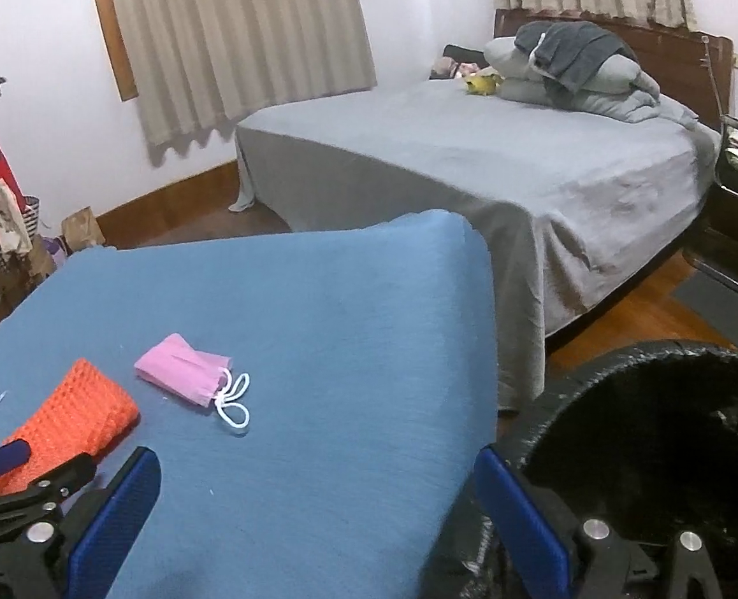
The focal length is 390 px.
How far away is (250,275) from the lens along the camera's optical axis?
0.364 metres

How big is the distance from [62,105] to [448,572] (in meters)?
2.598

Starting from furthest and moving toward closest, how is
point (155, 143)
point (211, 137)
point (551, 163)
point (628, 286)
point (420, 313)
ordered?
point (211, 137), point (155, 143), point (628, 286), point (551, 163), point (420, 313)

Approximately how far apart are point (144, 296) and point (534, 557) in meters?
0.408

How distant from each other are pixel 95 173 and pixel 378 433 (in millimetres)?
2481

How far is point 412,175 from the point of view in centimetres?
79.9

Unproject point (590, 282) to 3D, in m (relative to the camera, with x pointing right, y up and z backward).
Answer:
(0.500, 0.049, -0.782)

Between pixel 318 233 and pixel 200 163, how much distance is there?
2212mm

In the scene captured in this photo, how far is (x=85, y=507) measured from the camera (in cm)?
6.4

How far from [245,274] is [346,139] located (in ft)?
2.709

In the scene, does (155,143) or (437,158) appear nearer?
(437,158)

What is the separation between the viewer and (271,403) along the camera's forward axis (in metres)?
0.234

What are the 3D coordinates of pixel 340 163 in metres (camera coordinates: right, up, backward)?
(-0.073, 0.385, -1.059)

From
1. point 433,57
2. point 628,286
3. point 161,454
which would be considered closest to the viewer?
point 161,454

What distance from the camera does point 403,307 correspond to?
0.300 metres

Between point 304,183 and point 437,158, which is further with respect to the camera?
point 304,183

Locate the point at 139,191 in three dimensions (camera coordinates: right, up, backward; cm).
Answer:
(-140.2, 71.6, -208.2)

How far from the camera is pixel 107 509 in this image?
0.066m

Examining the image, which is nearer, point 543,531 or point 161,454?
point 543,531

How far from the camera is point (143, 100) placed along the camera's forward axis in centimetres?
178.9

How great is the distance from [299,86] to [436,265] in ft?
7.961

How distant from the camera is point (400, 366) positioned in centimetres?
25.0

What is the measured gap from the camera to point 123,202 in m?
2.052
